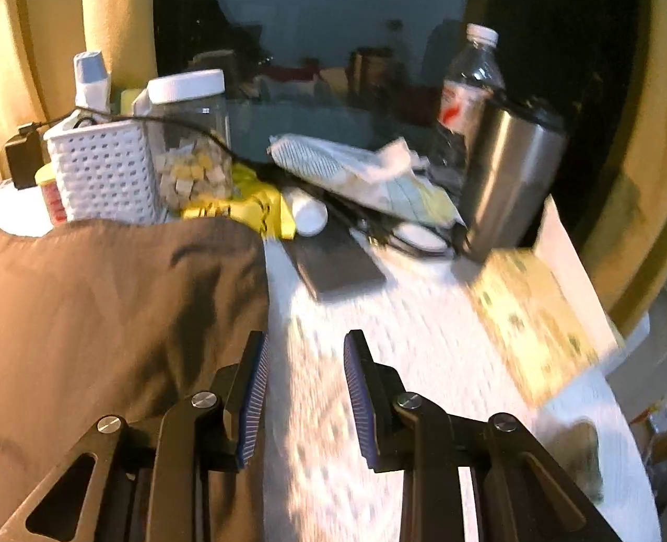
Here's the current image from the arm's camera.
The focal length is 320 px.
Q: I'd like the distance from the camera to the spot at pixel (90, 137). Use a full sentence.
A: The spot at pixel (90, 137) lies at roughly 18.3 cm from the camera.
Q: I'd like the distance from the camera to the spot at pixel (182, 208). Use a full sentence.
A: The spot at pixel (182, 208) lies at roughly 25.0 cm from the camera.
Q: I'd like the distance from the camera to the spot at pixel (260, 464). Use a full sentence.
A: The spot at pixel (260, 464) lies at roughly 13.9 cm from the camera.
Q: I'd like the distance from the camera to the spot at pixel (358, 237). Use a full sentence.
A: The spot at pixel (358, 237) lies at roughly 29.5 cm from the camera.
Q: I'd like the distance from the camera to the spot at pixel (224, 421). Use a full sentence.
A: The spot at pixel (224, 421) lies at roughly 7.3 cm from the camera.
Q: I'd like the distance from the camera to the spot at pixel (142, 211). Use a full sentence.
A: The spot at pixel (142, 211) lies at roughly 24.1 cm from the camera.
Q: If I'm looking through this camera, how far away is the spot at pixel (161, 337)? Use a full sentence.
A: The spot at pixel (161, 337) appears at a camera distance of 16.9 cm.
Q: What distance separates the spot at pixel (90, 137) from the spot at pixel (224, 421)? Use a full sentence.
A: The real-world distance between the spot at pixel (90, 137) and the spot at pixel (224, 421) is approximately 24.2 cm.
